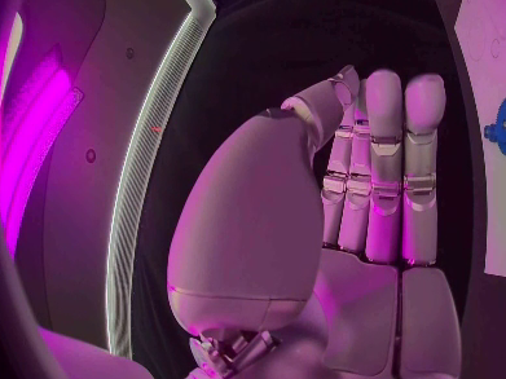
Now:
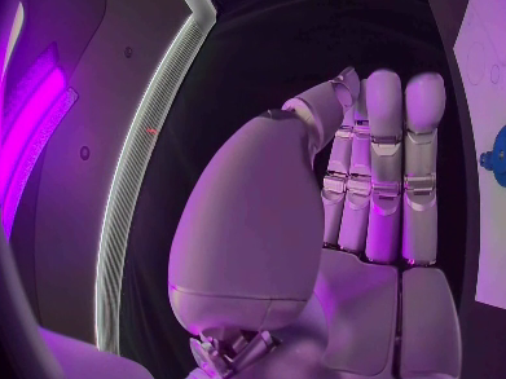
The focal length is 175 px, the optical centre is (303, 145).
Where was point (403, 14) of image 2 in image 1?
out of view
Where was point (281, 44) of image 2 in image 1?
[282, 34]
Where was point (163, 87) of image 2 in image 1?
[166, 85]
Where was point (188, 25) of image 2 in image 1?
[188, 22]
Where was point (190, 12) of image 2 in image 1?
[190, 9]
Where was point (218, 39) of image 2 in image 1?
[218, 34]
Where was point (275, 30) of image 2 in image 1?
[275, 20]
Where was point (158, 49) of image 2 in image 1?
[159, 48]
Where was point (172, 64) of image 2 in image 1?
[174, 61]
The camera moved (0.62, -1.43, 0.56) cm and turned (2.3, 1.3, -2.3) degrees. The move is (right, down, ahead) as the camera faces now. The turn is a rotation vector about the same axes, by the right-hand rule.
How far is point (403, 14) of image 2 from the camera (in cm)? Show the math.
In image 1: out of view, so can't triangulate
Depth by eye ≈ 58.1 cm
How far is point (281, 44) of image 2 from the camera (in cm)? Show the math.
In image 1: (282, 34)
Lens distortion: too large to triangulate
Depth by eye ≈ 81.1 cm
